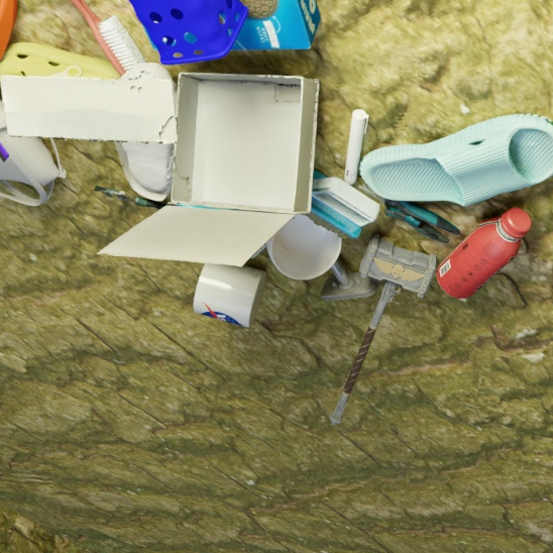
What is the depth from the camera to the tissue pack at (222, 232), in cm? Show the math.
Edge pixels: (164, 221), (279, 228)
True size across the line of sight ≈ 16.5 cm
Apparent size = √((279 − 164)² + (228 − 221)²) = 115 px
Focal length ≈ 930 px
Distance from the camera = focal length × true size ÷ apparent size = 930 × 16.5 ÷ 115 = 133.4 cm
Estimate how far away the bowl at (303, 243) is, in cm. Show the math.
Edge pixels: (324, 227), (281, 274)
True size across the line of sight ≈ 8.8 cm
Apparent size = √((324 − 281)² + (274 − 227)²) = 64 px
Distance from the camera = focal length × true size ÷ apparent size = 930 × 8.8 ÷ 64 = 127.9 cm
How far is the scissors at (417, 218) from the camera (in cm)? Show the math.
Edge pixels: (388, 199), (453, 234)
True size across the line of sight ≈ 9.9 cm
Apparent size = √((453 − 388)² + (234 − 199)²) = 74 px
Distance from the camera = focal length × true size ÷ apparent size = 930 × 9.9 ÷ 74 = 124.4 cm
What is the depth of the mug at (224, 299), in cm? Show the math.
Edge pixels: (197, 281), (257, 300)
True size across the line of sight ≈ 9.8 cm
Apparent size = √((257 − 197)² + (300 − 281)²) = 63 px
Distance from the camera = focal length × true size ÷ apparent size = 930 × 9.8 ÷ 63 = 144.7 cm
